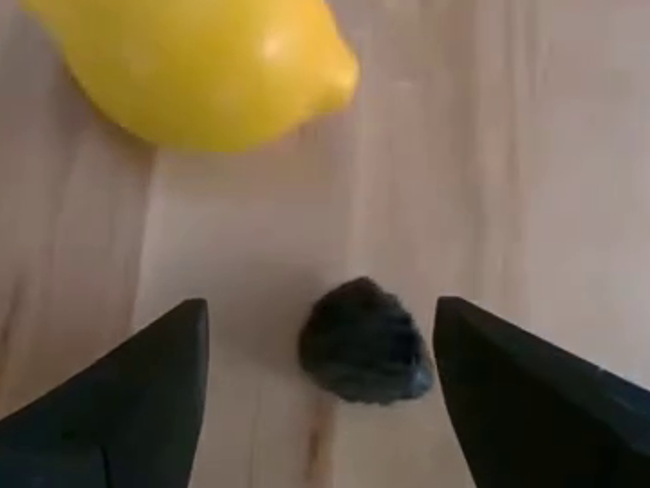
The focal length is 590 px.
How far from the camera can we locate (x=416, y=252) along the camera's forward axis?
0.436ft

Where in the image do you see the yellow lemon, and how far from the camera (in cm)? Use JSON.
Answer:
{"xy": [192, 20], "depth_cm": 9.2}

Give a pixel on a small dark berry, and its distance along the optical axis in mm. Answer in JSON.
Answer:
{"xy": [367, 344], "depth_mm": 109}

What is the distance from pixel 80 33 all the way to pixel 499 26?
0.100 m

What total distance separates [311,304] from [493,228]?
0.046m

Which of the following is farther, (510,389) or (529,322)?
(529,322)

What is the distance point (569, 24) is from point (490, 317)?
9.3cm

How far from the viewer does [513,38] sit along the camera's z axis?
14.7 cm

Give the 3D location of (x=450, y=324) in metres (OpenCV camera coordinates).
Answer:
(0.021, 0.013, 0.100)

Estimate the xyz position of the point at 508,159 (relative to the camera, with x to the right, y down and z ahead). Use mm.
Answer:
(43, -20, 142)

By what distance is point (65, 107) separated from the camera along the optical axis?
0.394 feet

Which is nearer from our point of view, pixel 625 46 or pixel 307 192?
pixel 307 192

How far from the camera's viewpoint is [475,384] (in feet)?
0.297

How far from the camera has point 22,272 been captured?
0.373 ft

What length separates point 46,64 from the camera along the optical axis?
0.121 meters

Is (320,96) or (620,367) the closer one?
(320,96)

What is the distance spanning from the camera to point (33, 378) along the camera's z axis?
0.111 meters

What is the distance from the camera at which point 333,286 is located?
0.127m

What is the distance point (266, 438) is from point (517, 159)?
0.085 m
